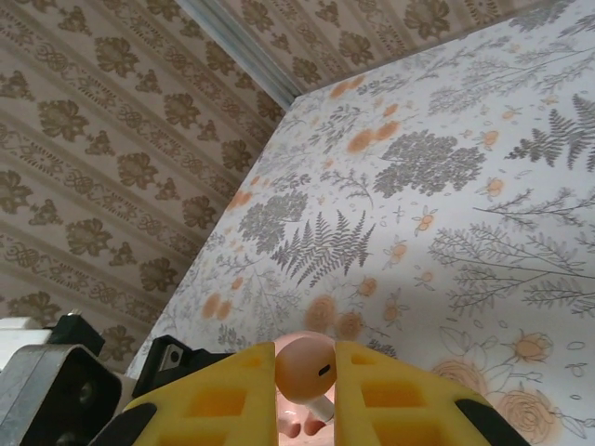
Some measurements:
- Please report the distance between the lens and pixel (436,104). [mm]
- 410 mm from the camera.
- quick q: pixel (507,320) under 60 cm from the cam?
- yes
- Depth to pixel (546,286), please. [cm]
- Roughly 22.8 cm from the viewpoint.
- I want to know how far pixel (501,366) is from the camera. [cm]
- The depth is 22.1 cm.
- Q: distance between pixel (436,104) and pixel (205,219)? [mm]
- About 487 mm, straight-line.
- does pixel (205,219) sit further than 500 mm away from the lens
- yes
